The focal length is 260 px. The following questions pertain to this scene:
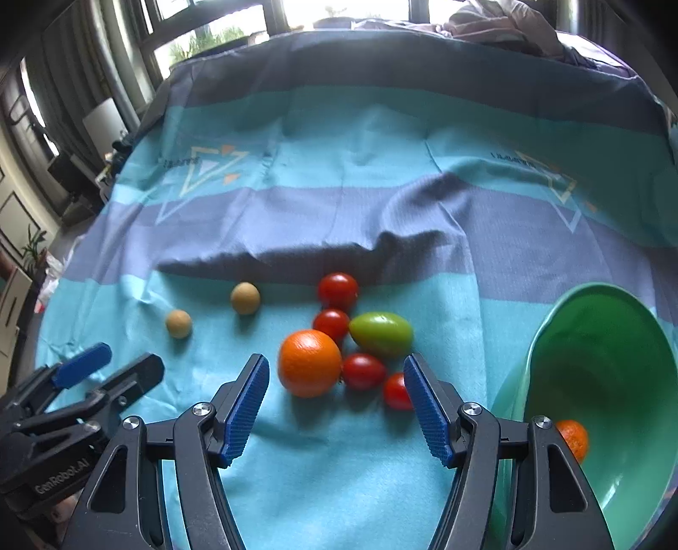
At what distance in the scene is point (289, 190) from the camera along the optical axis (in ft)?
0.995

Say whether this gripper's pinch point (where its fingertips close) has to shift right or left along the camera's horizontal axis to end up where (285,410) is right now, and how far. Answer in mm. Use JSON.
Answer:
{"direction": "left", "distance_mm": 38}

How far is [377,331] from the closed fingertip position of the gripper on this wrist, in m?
0.049

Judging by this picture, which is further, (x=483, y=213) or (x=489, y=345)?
(x=483, y=213)

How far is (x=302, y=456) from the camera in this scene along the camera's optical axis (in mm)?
150

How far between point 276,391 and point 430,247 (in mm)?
161

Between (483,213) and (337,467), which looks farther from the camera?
(483,213)

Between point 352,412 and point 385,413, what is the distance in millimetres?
23

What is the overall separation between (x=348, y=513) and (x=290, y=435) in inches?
2.71

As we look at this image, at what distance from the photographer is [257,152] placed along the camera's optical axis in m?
0.374

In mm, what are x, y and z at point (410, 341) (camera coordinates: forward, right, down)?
(169, 49, 34)

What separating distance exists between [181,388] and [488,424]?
222mm

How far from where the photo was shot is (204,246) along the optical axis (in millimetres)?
253

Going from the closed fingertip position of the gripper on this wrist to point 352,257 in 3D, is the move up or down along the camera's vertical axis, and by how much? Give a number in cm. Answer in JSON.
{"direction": "up", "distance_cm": 6.2}

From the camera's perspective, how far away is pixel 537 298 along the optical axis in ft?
0.623

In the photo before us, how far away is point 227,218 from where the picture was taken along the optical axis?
27.8 cm

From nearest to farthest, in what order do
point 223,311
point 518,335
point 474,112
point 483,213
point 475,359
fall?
point 475,359, point 518,335, point 223,311, point 483,213, point 474,112

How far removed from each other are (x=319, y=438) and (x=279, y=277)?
5.30 inches

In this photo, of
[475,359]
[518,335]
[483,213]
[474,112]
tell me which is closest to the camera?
[475,359]

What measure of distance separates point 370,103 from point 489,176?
23.2 cm

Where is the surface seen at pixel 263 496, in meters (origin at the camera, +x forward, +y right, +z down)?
(0.133, -0.051, 0.141)

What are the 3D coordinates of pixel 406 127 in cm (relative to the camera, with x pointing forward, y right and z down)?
(35.1, 11.0, -26.1)

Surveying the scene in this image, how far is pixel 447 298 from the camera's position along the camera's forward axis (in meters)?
0.173

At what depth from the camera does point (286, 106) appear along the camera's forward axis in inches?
14.60

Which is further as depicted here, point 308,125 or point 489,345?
point 308,125

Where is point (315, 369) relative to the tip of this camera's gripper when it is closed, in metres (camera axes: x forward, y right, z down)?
(0.021, -0.015, 0.011)

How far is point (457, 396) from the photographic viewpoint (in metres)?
0.081
